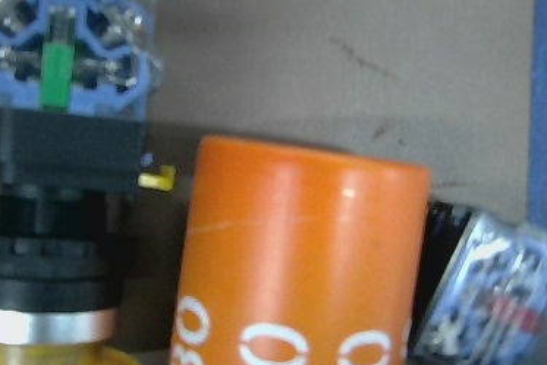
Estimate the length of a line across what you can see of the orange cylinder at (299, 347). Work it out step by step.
Physical span ~ 4.1 cm
Edge pixels: (174, 329), (402, 362)
Span in the image = sqrt((402 - 174)**2 + (362 - 329)**2) = 230 px
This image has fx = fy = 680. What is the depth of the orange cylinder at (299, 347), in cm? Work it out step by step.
Distance = focal length * physical span / span in the image = 680 * 4.1 / 230 = 12.1 cm
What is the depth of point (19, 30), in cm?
12.6
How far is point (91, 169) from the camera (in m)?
0.13
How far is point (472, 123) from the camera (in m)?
0.17
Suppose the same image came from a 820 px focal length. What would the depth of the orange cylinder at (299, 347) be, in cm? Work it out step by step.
Distance = focal length * physical span / span in the image = 820 * 4.1 / 230 = 14.6 cm
